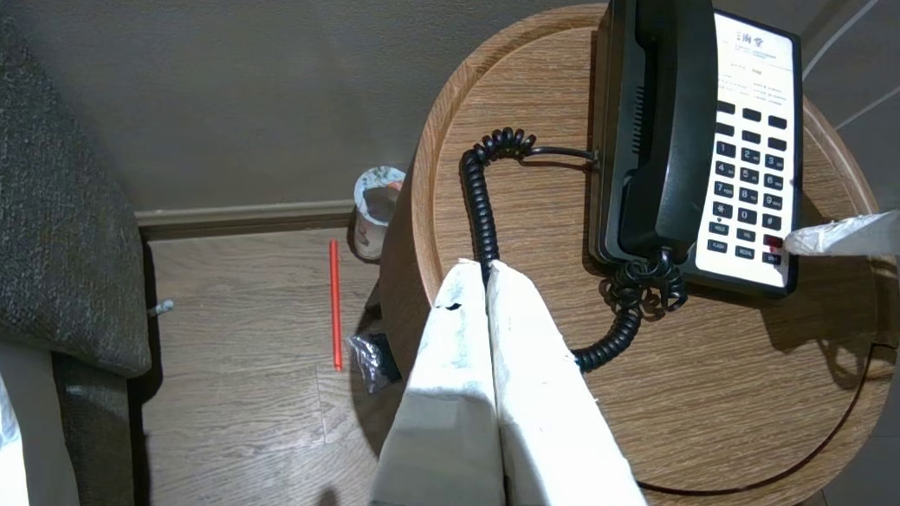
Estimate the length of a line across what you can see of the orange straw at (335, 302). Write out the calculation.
True size ≈ 23.9 cm
Opposite edges: (333, 240), (338, 371)
Size in pixels = √((338 - 333)² + (371 - 240)²) = 131 px
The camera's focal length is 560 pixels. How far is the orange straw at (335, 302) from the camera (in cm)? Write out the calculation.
Depth = focal length · true size / size in pixels = 560 · 23.9 / 131 = 102.2 cm
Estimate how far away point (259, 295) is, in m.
0.962
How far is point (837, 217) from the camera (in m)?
0.462
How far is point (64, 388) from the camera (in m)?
0.544
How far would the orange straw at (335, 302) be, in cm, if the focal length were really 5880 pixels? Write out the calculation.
Depth = focal length · true size / size in pixels = 5880 · 23.9 / 131 = 1072.8 cm
